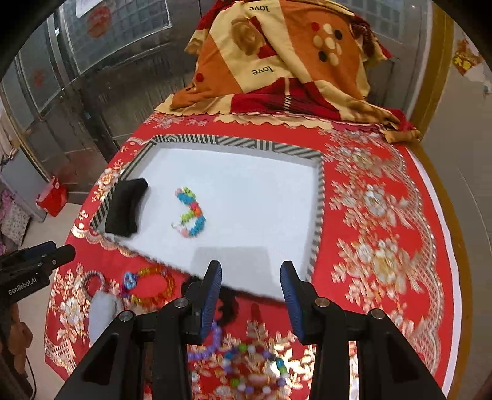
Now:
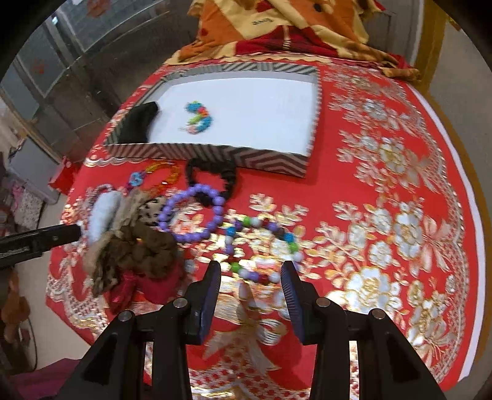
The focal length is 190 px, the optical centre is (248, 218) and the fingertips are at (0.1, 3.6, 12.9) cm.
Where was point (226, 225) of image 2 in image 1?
[224, 347]
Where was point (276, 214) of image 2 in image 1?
[270, 341]
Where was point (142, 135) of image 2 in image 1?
[131, 224]
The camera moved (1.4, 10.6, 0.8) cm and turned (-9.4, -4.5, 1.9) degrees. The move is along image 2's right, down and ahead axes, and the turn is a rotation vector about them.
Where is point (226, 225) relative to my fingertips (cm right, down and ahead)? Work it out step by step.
Match in image 1: (224, 347)
Lens distortion: too large to triangulate
Depth: about 18.6 cm
Right of the camera = (x - centre x) * depth / focal length = (226 - 248) * 18.6 / 190 = -2.2 cm
Down from the camera = (y - centre y) * depth / focal length = (225 - 218) * 18.6 / 190 = 0.7 cm
Offset = (right, down, depth) - fingertips = (-2.2, 0.7, 18.6) - (0.1, 3.6, 12.9) = (-2.3, -2.9, 5.7) cm
Between the fingers? no
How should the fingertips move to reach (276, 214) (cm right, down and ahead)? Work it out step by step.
Match in image 1: (270, 341)
Lens distortion: too large to triangulate
Depth: about 18.3 cm
Right of the camera = (x - centre x) * depth / focal length = (276 - 248) * 18.3 / 190 = 2.7 cm
Down from the camera = (y - centre y) * depth / focal length = (214 - 218) * 18.3 / 190 = -0.4 cm
Offset = (right, down, depth) - fingertips = (2.7, -0.4, 18.3) - (0.1, 3.6, 12.9) = (2.6, -4.0, 5.4) cm
Between the fingers? no
